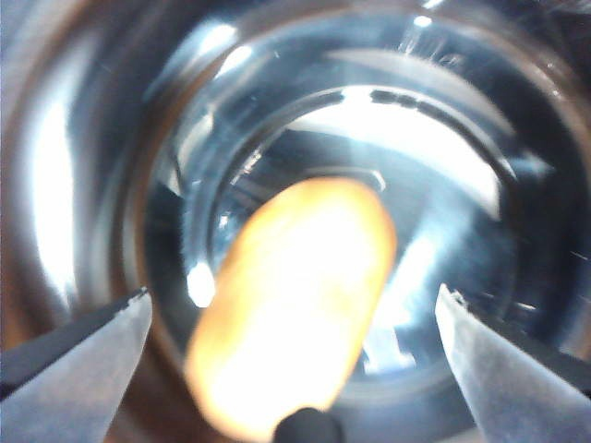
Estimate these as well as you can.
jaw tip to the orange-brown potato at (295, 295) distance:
17 mm
